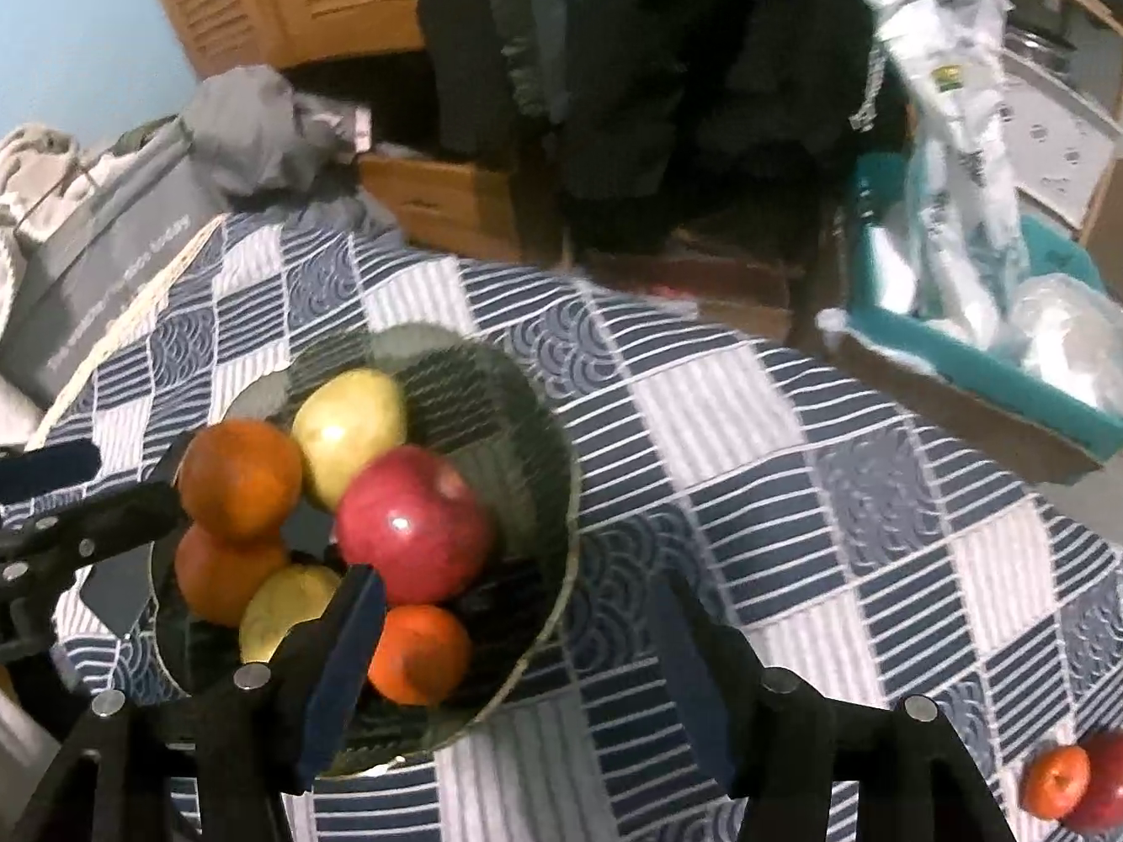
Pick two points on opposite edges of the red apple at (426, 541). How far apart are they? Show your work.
Actual span ~ 6.7 cm
Edges: (358, 473), (468, 583)
Span in the image = sqrt((468 - 358)**2 + (583 - 473)**2) = 156 px
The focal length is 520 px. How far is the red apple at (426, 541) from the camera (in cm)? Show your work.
Distance from the camera = focal length * actual span / span in the image = 520 * 6.7 / 156 = 22.3 cm
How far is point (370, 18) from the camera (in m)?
0.509
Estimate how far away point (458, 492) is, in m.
0.230
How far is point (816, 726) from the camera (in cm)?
6.0
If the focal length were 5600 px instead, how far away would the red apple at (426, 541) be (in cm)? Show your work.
Distance from the camera = focal length * actual span / span in the image = 5600 * 6.7 / 156 = 240.5 cm
